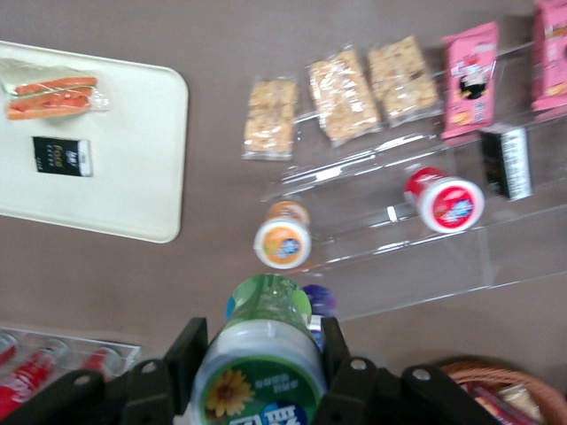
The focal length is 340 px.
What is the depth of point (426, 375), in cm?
9.7
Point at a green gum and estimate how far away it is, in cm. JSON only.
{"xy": [261, 355], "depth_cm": 12.4}
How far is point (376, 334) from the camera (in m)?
0.576
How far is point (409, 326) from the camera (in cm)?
56.7
